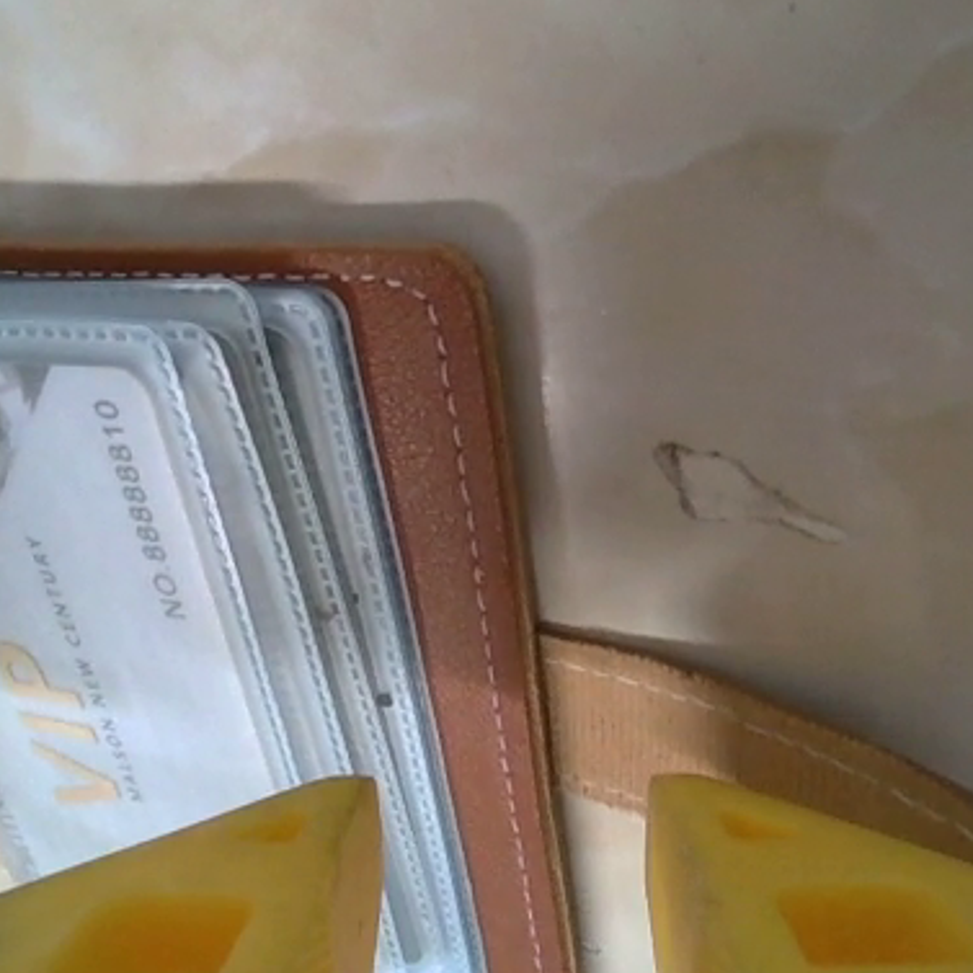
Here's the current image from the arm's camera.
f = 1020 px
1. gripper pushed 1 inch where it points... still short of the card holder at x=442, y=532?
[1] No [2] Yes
1
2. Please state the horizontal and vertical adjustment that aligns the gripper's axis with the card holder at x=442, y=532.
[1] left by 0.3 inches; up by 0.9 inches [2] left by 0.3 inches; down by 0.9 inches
1
